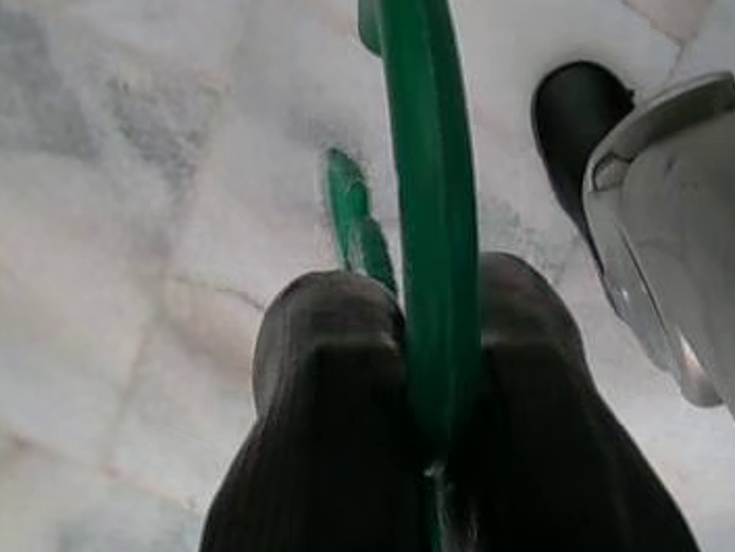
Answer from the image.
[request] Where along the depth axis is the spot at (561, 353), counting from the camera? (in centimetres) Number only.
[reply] 7.3
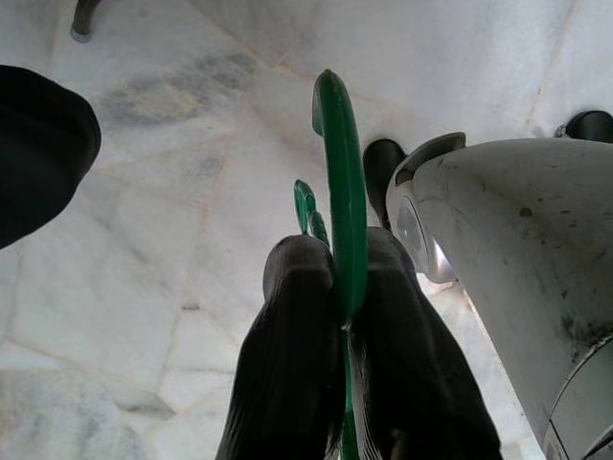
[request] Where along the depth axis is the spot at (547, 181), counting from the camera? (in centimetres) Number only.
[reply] 13.6
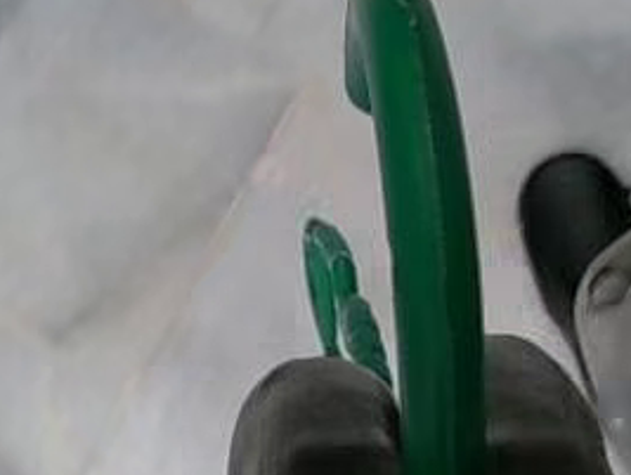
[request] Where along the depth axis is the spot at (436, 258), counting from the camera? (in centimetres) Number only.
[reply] 6.7
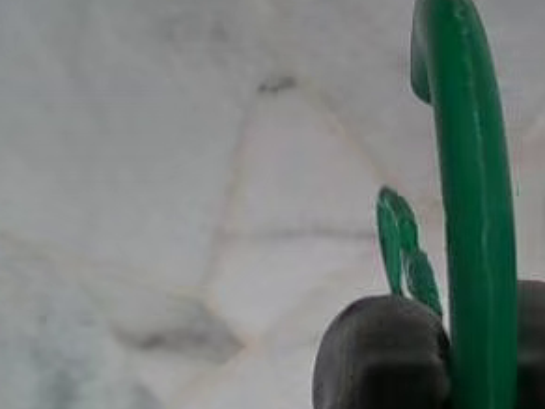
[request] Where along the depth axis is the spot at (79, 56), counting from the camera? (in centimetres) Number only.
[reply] 70.2
